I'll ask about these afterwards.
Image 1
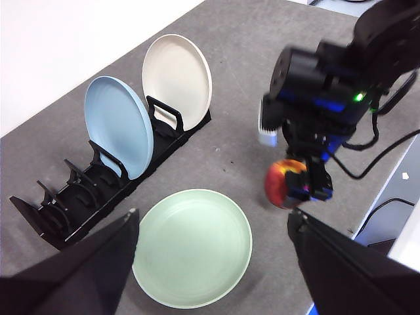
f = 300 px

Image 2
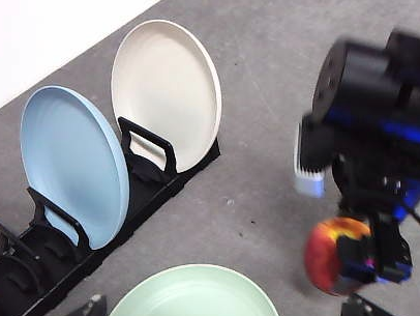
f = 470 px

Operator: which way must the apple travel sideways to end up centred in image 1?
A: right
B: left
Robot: B
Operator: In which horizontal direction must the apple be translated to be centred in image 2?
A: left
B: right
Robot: A
